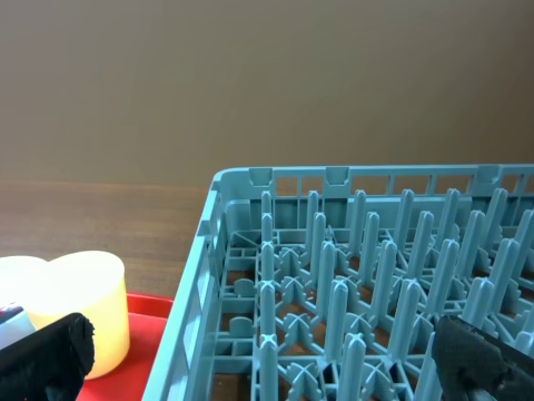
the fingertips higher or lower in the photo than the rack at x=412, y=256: lower
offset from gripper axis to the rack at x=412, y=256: right: 15.6 cm, then down: 14.2 cm
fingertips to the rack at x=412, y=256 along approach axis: 25.0 cm
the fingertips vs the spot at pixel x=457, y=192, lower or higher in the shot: lower
